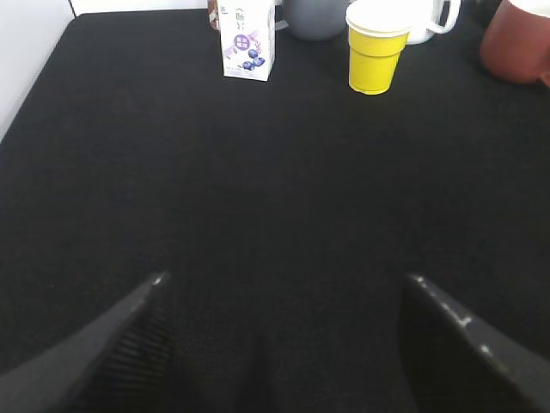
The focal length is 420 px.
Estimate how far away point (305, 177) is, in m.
0.383
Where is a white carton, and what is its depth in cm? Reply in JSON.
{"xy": [247, 21], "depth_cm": 44.9}
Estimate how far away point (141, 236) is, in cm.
34.1
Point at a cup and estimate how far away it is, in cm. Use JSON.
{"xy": [379, 23], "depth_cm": 42.8}
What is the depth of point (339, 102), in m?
0.458
